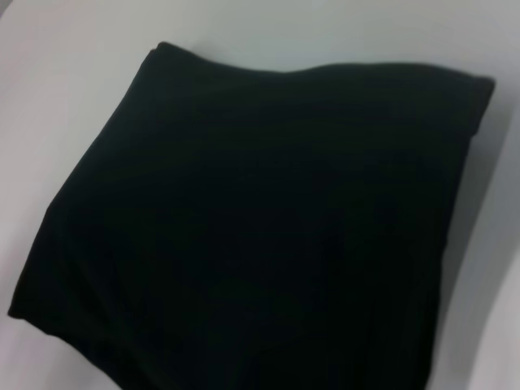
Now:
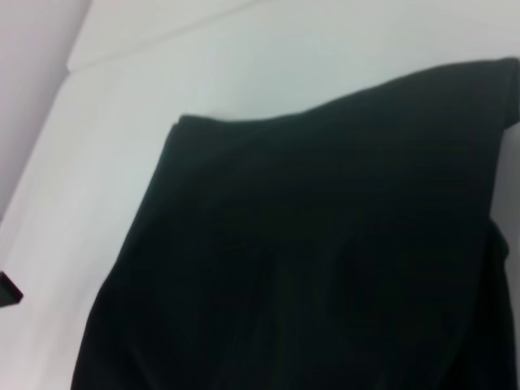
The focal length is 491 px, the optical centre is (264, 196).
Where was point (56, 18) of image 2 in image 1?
out of view
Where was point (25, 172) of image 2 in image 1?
out of view
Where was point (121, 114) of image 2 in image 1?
[66, 49]
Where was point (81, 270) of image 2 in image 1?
[15, 204]
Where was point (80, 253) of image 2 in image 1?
[14, 186]
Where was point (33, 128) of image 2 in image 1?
out of view
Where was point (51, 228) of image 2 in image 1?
out of view
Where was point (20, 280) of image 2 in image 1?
out of view
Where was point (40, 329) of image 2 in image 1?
out of view
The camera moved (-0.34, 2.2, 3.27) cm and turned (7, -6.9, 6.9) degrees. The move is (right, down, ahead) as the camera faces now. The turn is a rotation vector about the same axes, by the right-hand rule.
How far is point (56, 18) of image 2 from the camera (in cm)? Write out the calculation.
Same point in image 1: out of view, so can't triangulate
Depth ≈ 72.5 cm
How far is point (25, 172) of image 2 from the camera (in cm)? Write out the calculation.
Same point in image 1: out of view, so can't triangulate
Depth ≈ 65.9 cm
